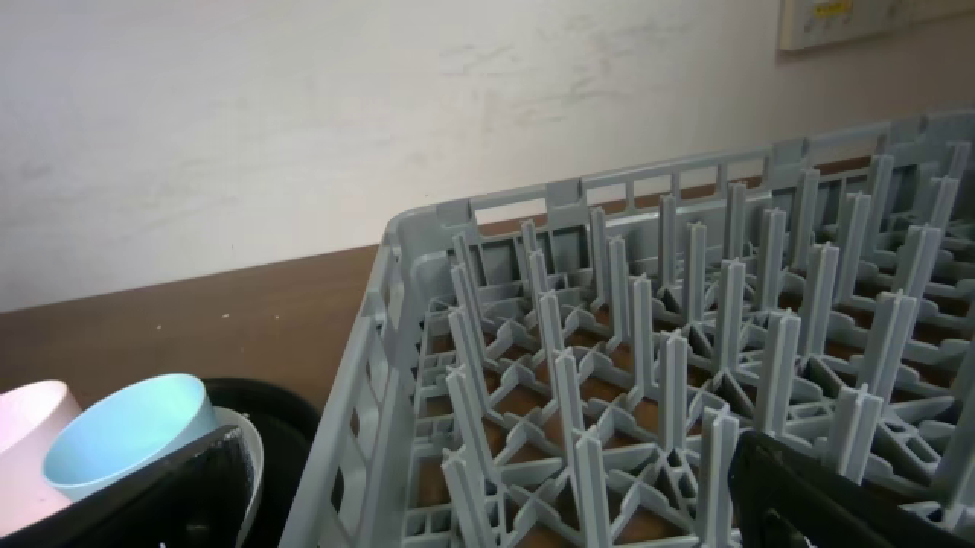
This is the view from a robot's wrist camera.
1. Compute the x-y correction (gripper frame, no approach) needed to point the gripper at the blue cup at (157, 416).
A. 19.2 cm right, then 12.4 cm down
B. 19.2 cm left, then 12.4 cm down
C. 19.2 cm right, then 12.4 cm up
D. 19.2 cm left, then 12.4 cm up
B
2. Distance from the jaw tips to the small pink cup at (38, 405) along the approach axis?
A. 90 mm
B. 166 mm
B
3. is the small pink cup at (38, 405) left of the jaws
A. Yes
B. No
A
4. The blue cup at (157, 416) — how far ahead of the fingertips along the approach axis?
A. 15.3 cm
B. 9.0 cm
A
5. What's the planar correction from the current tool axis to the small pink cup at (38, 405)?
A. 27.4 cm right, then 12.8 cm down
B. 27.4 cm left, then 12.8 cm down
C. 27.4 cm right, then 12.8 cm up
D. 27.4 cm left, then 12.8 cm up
B
